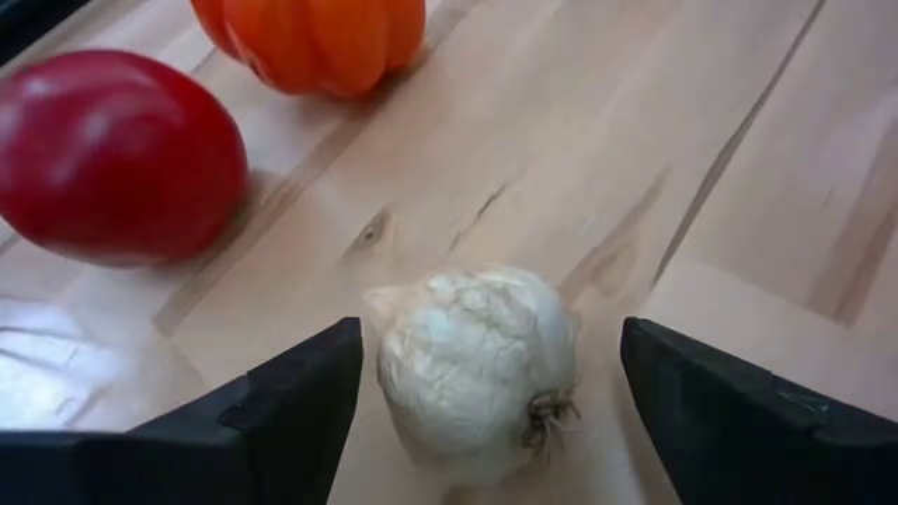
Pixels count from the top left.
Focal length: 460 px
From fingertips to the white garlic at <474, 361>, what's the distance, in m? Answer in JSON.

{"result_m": 0.026}

